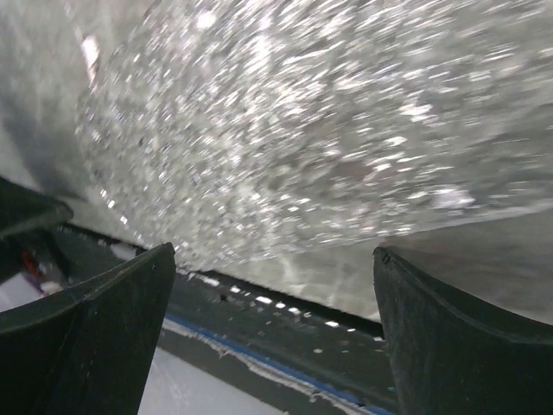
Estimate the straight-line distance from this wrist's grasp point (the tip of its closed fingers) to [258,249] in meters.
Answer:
0.044

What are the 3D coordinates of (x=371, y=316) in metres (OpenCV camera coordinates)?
(0.044, 0.051, 0.173)

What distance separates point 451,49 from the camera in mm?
98

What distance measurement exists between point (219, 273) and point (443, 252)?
0.453 feet

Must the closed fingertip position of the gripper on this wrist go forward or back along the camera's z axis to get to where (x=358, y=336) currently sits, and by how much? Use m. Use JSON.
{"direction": "forward", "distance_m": 0.036}

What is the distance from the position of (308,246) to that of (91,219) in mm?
200

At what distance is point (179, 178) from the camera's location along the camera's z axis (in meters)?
0.197

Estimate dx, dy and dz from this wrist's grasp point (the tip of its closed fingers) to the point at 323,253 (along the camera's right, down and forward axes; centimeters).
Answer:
(2.3, 0.3, 1.8)

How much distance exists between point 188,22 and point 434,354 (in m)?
0.137

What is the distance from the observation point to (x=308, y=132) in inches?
5.42

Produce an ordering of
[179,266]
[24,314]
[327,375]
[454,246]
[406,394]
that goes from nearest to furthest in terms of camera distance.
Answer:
[24,314]
[406,394]
[454,246]
[327,375]
[179,266]

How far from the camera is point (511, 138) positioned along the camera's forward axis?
0.101 meters

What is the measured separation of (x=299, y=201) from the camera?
159mm

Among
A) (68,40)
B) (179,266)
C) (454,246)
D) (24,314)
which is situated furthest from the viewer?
(179,266)

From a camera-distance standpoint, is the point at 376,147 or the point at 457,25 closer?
the point at 457,25

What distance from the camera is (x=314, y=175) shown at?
0.147 m

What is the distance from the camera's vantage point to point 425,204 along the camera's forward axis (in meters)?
0.127

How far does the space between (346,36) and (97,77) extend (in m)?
0.137

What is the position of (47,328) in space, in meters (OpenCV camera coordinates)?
(-0.044, 0.023, 0.072)

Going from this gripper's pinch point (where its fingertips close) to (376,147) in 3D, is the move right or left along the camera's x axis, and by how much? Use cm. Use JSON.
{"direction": "right", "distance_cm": 3.5}

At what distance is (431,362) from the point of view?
86 millimetres

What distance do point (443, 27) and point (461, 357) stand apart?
0.266ft

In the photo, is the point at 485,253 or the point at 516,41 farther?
the point at 485,253

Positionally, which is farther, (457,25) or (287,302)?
(287,302)

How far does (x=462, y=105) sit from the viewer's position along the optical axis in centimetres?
10.4

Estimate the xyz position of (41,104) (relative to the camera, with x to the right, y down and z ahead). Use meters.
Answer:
(-0.147, -0.065, 0.237)

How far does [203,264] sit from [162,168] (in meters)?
0.065
